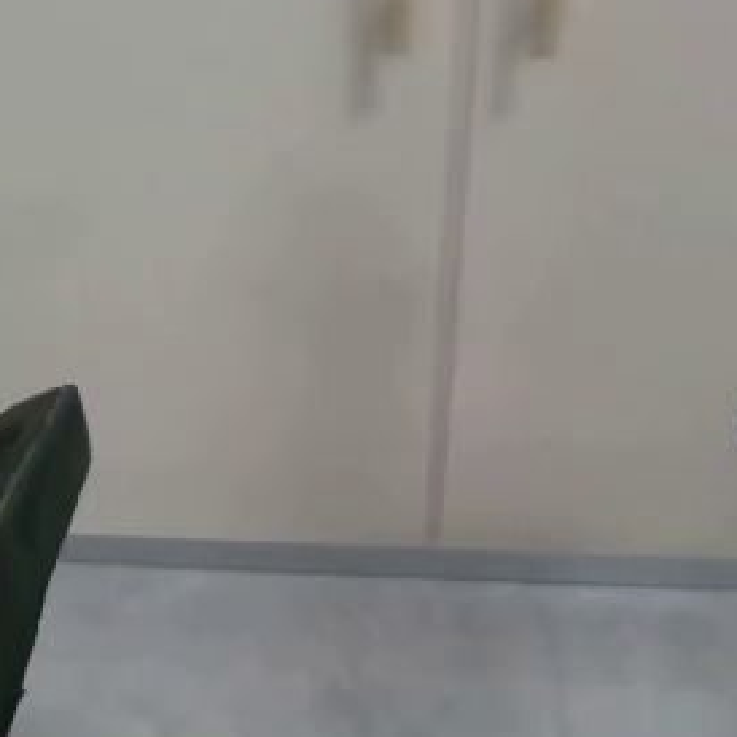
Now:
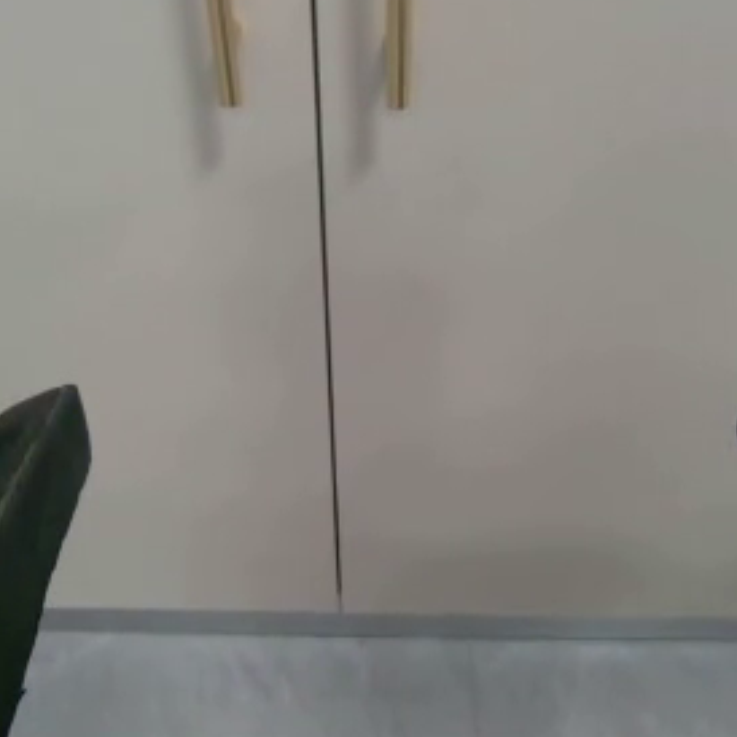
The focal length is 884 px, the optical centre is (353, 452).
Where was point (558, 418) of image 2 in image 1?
[654, 354]
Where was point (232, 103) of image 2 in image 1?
[392, 50]
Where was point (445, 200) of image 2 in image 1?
[572, 143]
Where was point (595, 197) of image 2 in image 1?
[707, 143]
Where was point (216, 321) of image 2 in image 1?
[354, 254]
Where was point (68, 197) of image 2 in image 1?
[236, 135]
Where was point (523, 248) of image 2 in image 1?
[638, 190]
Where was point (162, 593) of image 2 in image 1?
[269, 521]
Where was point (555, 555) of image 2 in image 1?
[639, 491]
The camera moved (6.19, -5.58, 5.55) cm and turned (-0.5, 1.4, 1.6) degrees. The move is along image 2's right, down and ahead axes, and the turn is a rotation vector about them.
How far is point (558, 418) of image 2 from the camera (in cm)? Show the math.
Same point in image 1: (654, 354)
Lens distortion: small
Corrected for the turn = (654, 354) rotated by (0.5, -1.4, -1.6) degrees = (627, 339)
Shift in y = 339 − 418 = -79 px
Pixels from centre = 339 − 452 = -113 px
Depth = (focal length × move down − pixels from centre × move ahead) / shift = (884 × (-5.58) − (-113) × 5.55) / (-79) = (-4932.72 − (-627.15)) / (-79) = -4305.57 / (-79) = 54.5 cm
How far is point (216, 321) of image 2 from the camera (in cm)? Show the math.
Same point in image 1: (354, 254)
Lens distortion: small
Corrected for the turn = (354, 254) rotated by (0.5, -1.4, -1.6) degrees = (327, 246)
Shift in x = 327 − 216 = 111 px
Pixels from centre = 327 − 353 = -26 px
Depth = (focal length × move right − pixels from centre × move ahead) / shift = (884 × 6.19 − (-26) × 5.55) / 111 = (5471.96 − (-144.3)) / 111 = 5616.26 / 111 = 50.6 cm
